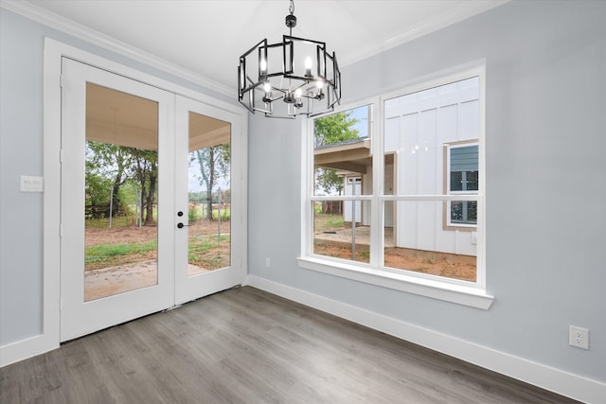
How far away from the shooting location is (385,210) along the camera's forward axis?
272cm

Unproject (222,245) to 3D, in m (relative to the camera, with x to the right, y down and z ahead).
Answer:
(-1.09, 0.59, 3.57)

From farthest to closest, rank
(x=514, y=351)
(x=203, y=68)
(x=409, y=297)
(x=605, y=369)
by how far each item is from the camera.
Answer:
(x=203, y=68)
(x=409, y=297)
(x=514, y=351)
(x=605, y=369)

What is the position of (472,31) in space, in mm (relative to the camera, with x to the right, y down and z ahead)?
(1346, -1357, 2088)

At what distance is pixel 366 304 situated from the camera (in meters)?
2.66

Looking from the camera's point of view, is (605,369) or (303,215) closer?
(605,369)

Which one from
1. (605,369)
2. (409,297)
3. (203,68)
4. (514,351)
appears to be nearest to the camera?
(605,369)

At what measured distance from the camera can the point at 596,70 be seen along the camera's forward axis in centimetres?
163

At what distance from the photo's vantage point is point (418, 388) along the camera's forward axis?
5.82ft

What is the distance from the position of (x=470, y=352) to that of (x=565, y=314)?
0.69 meters

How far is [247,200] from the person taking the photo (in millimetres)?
3885

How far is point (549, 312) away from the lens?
1.77 meters

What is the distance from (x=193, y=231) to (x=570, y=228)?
3454mm

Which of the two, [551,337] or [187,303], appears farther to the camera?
[187,303]

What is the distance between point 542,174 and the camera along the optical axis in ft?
5.90

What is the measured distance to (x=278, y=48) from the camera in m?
2.73

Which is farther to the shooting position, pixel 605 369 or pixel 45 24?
pixel 45 24

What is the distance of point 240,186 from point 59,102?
2026 mm

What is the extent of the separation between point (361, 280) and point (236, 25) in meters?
2.67

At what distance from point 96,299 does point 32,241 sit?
2.39 ft

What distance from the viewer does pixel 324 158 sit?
3260 millimetres

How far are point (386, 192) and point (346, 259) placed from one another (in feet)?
2.99

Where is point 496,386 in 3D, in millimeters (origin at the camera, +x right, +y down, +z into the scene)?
(1322, 1260, 1790)
